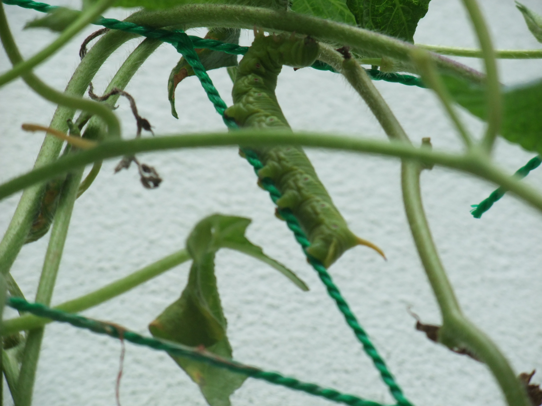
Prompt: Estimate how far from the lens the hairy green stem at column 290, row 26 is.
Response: 21.0 centimeters

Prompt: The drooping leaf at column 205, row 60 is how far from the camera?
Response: 24.1 centimeters

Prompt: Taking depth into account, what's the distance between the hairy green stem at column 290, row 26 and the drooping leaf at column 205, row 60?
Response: 4.0 centimeters

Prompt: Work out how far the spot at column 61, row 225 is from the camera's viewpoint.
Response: 20.9 centimeters

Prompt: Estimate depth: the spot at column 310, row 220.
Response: 20.7 centimeters

